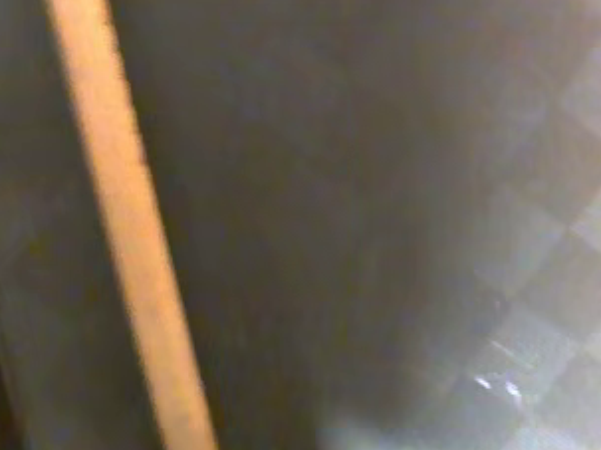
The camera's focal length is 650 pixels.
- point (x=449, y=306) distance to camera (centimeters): 9.3
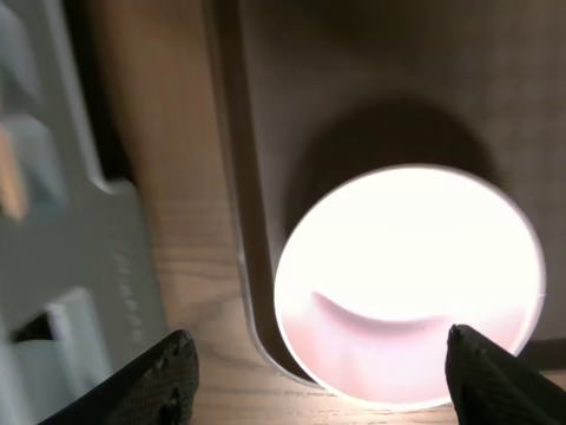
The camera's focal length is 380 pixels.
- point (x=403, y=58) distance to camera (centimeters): 19.1
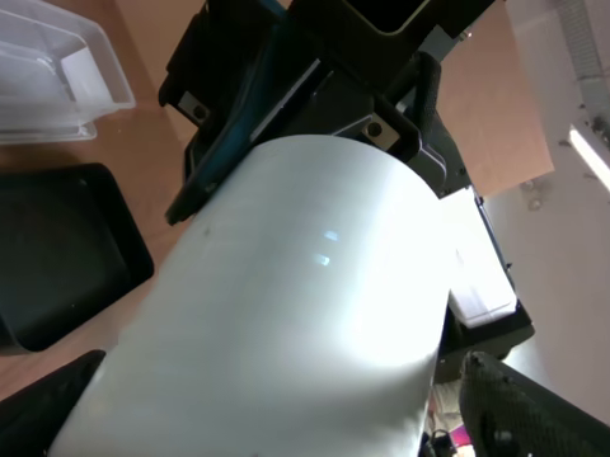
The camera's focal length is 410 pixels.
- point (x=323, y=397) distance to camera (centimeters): 6.8
